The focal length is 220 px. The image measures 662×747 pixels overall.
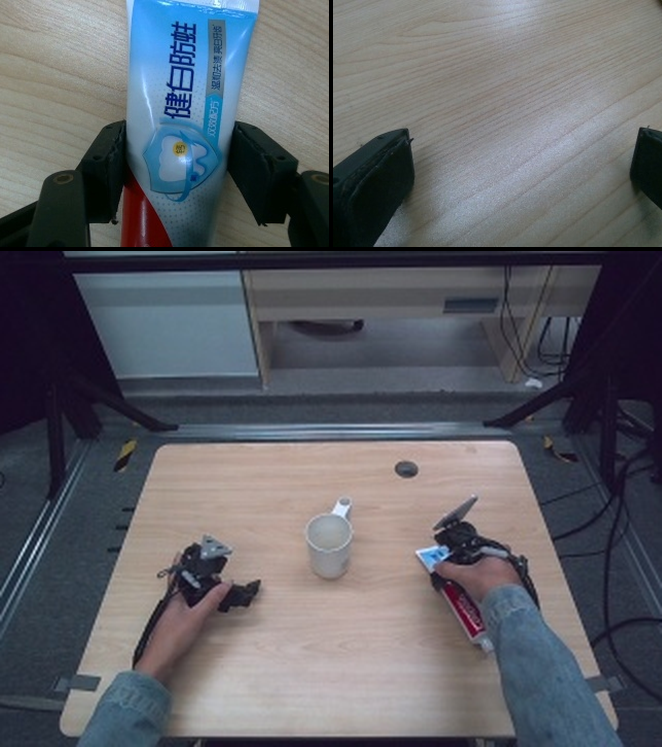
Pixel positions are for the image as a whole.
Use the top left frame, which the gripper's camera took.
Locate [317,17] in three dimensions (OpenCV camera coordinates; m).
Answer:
(0.071, -0.049, 0.104)

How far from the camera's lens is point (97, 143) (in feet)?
0.243

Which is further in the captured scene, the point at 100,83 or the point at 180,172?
the point at 100,83

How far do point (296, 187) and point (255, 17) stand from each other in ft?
0.236

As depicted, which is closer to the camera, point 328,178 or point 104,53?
point 328,178

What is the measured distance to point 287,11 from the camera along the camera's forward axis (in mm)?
104

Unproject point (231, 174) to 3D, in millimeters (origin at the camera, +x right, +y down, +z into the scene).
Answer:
(27, 20, 89)

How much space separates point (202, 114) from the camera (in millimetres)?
88

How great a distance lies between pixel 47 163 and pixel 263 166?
0.324ft

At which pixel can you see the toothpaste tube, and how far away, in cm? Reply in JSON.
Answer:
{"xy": [184, 103], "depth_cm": 8.7}

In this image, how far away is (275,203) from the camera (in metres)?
0.069

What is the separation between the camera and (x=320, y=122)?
10.8cm

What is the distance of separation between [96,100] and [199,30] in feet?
0.187

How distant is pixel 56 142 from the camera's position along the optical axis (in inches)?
4.33

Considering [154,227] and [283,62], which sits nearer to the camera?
[154,227]

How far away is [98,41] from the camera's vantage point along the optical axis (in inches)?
4.18

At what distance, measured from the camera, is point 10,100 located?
0.357ft
